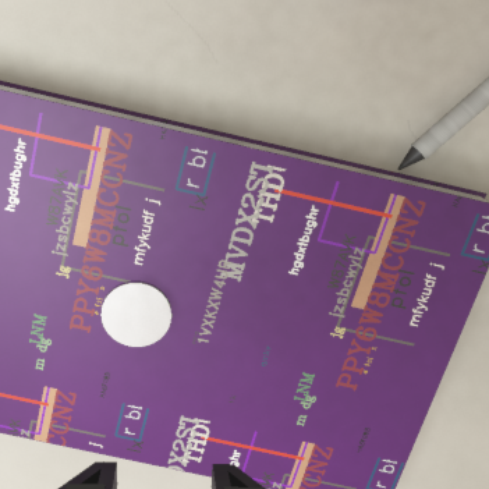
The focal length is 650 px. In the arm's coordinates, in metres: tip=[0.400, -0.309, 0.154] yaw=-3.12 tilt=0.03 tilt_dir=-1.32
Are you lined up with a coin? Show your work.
Coin: at (135, 314)
Spot straight below the gripper: (168, 277)
Gap right in the picture ~ -0.011 m
Gap up in the picture ~ -0.014 m
Picture right, in the arm's axes = (cos(yaw), sin(yaw)) = (cos(-3.12), sin(-3.12)) = (-1.000, -0.022)
Picture up, in the arm's axes = (-sin(yaw), cos(yaw)) = (0.022, -1.000)
Move = gap right * picture right + gap up * picture up = -0.011 * (-1.000, -0.022) + (-0.014) * (0.022, -1.000) = (0.011, 0.014) m
Goal = tip + move = (0.400, -0.309) + (0.011, 0.014) = (0.411, -0.295) m
Distance to move = sqrt(0.011**2 + 0.014**2) = 0.018 m
Lined up (within 0.02 m)? 0.018 < 0.02, so yes
